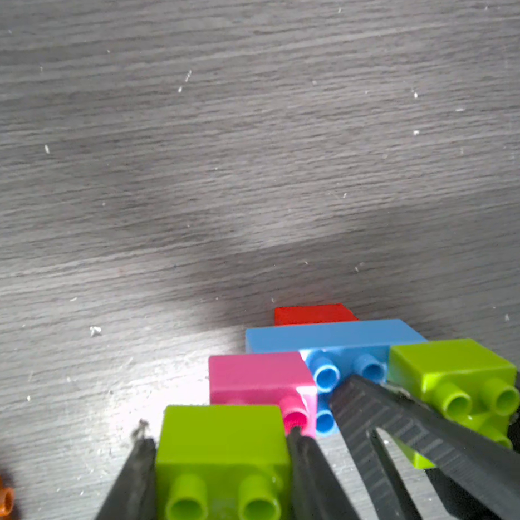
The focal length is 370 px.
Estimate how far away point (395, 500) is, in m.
0.114
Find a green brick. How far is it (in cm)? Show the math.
Location: (221, 455)
Edge pixels: (156, 496), (288, 496)
Size in pixels = 288 - 156 = 132 px
Physical size ≈ 2.8 cm
Depth = focal length · physical size / size in pixels = 370 · 2.8 / 132 = 7.8 cm
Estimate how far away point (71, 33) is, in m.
0.138
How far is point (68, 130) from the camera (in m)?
0.143
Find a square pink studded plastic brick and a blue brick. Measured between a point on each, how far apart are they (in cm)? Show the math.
Square pink studded plastic brick: at (265, 379), depth ≈ 11.0 cm
Blue brick: at (343, 349), depth ≈ 13.0 cm
Offset across the image ≈ 3.0 cm
Depth offset = 13.0 - 11.0 = 2.0 cm
Straight-line distance = √(offset across the image² + depth offset²) = √(3.0² + 2.0²) = 3.6 cm
